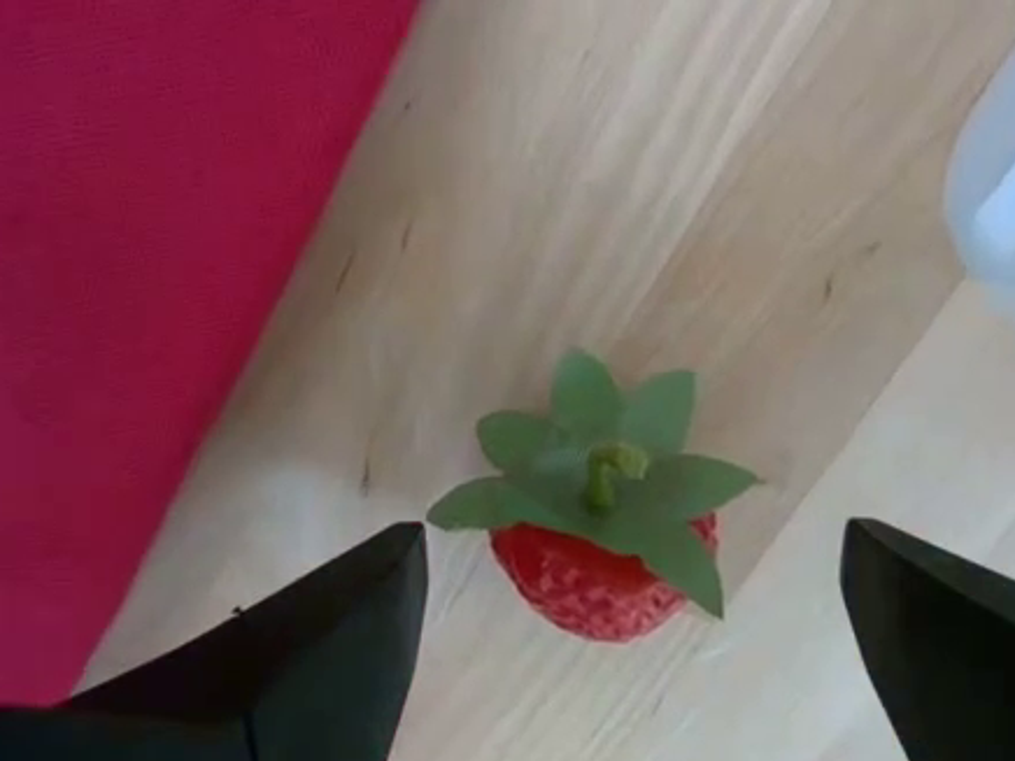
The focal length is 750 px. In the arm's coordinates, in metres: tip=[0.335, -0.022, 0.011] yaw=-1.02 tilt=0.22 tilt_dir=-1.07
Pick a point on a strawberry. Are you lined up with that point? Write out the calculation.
Strawberry: at (604, 517)
Spot straight below the gripper: (632, 550)
Gap right in the picture: about -0.007 m
Gap up in the picture: about 0.010 m
Picture right, in the arm's axes = (cos(yaw), sin(yaw)) = (cos(-1.02), sin(-1.02)) = (0.523, -0.852)
Picture up, in the arm's axes = (-sin(yaw), cos(yaw)) = (0.852, 0.523)
Move = gap right * picture right + gap up * picture up = -0.007 * (0.523, -0.852) + 0.010 * (0.852, 0.523) = (0.005, 0.011) m
Goal = tip + move = (0.335, -0.022) + (0.005, 0.011) = (0.340, -0.011) m
Distance to move = sqrt(0.005^2 + 0.011^2) = 0.012 m
Lined up (within 0.02 m)? 0.012 < 0.02, so yes
